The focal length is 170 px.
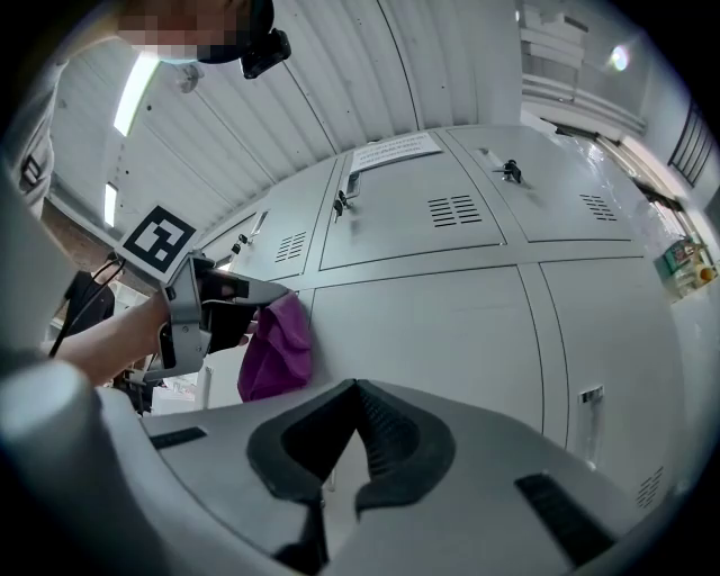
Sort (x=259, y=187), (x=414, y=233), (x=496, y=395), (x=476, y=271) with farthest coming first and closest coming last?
(x=259, y=187) → (x=414, y=233) → (x=476, y=271) → (x=496, y=395)

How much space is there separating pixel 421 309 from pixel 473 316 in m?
0.054

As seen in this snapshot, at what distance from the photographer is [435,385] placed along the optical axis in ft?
0.458

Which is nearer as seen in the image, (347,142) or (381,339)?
(381,339)

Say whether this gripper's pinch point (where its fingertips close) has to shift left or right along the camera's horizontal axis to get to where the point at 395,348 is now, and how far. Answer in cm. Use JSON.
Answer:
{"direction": "right", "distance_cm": 4.3}

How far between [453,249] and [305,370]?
0.229m

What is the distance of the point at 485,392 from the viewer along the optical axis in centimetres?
12.0

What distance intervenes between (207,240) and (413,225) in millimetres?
2854

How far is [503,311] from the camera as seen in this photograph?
14.2cm

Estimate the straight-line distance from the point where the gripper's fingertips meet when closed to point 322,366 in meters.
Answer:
0.097

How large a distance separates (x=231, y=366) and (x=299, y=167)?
1.741m

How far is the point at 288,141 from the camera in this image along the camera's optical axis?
1114mm

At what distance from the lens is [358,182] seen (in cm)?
32.8

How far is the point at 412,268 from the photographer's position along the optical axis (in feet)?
0.656

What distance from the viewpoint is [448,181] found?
242 mm

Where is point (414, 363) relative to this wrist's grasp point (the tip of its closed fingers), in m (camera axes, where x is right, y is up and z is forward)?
(0.060, -0.018, 0.049)

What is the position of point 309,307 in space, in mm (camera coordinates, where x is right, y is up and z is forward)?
(-70, -23, 231)

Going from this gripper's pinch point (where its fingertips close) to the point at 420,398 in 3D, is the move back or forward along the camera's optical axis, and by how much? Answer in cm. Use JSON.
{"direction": "back", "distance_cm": 2.6}

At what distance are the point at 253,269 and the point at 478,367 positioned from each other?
416 millimetres

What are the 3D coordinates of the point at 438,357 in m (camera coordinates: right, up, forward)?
(0.075, -0.063, 0.150)

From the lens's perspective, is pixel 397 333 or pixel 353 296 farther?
pixel 353 296

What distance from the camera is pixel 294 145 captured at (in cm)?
115.5

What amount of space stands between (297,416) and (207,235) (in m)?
2.875

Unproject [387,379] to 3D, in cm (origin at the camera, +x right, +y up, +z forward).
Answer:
(2.7, -8.8, 15.8)

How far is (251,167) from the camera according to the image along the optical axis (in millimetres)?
1268

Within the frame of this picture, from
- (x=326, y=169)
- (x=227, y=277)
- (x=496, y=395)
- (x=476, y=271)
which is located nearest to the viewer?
(x=496, y=395)
